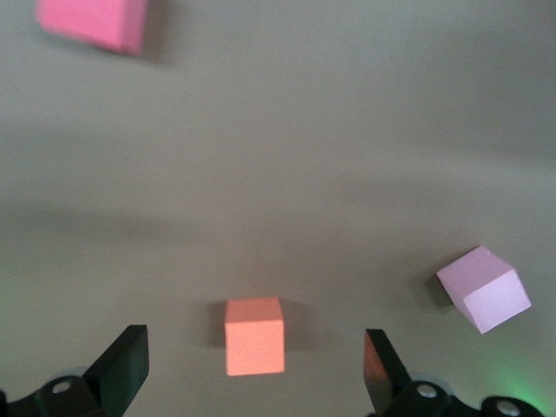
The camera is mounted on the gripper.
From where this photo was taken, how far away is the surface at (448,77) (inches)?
14.7
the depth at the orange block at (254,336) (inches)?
15.1
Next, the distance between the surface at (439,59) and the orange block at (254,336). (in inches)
13.5
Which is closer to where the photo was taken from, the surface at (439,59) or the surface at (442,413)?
surface at (442,413)
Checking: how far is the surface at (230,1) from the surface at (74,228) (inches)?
11.1
